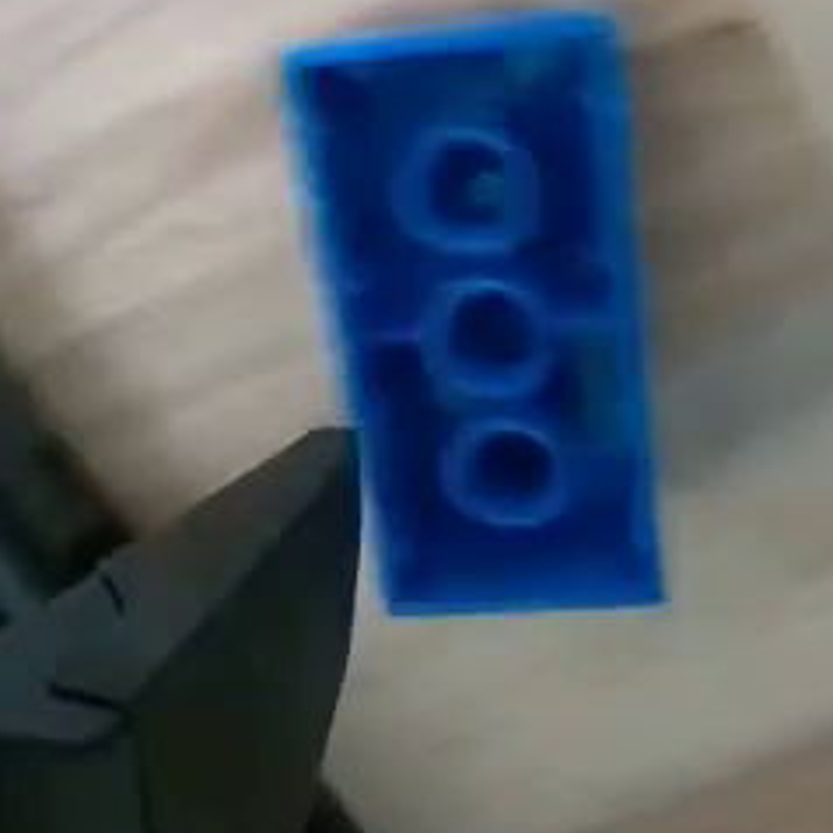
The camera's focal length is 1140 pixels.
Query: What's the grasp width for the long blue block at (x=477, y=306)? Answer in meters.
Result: About 0.033 m across.
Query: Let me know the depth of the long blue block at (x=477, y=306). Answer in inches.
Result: It's about 4.9 in away.
